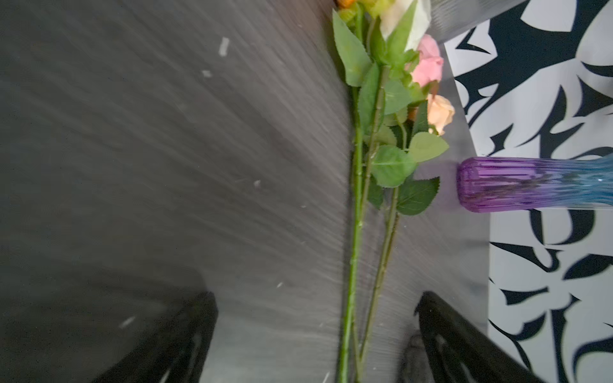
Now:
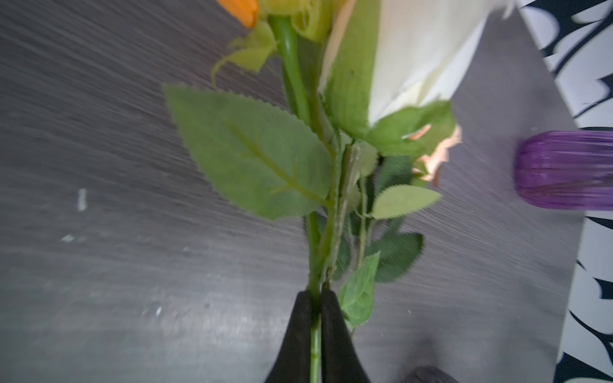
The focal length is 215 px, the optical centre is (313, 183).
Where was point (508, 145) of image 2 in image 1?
[453, 162]
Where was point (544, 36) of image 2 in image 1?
[464, 100]
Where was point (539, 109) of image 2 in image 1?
[465, 146]
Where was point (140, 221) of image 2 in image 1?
[258, 90]
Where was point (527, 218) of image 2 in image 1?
[464, 224]
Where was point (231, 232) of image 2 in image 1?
[313, 136]
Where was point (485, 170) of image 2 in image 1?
[444, 173]
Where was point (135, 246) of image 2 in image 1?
[251, 109]
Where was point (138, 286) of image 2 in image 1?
[247, 148]
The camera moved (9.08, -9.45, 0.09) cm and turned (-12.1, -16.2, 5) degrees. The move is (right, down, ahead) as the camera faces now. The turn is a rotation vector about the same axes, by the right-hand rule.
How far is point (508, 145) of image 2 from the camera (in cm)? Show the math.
In image 1: (453, 162)
Lens distortion: small
With the camera's turn undone = (453, 162) rotated by (12.1, 16.2, -5) degrees = (571, 80)
Disparity in y = 80 − 145 = -65 px
Pixels from centre = 80 − 183 = -103 px
Depth = (focal length × move down − pixels from centre × move ahead) / disparity = (215 × (-9.45) − (-103) × 0.09) / (-65) = (-2031.75 − (-9.27)) / (-65) = -2022.48 / (-65) = 31.1 cm
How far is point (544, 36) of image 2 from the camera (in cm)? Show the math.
In image 1: (464, 100)
Lens distortion: small, but non-square pixels can throw off triangulation
Depth ≈ 35.5 cm
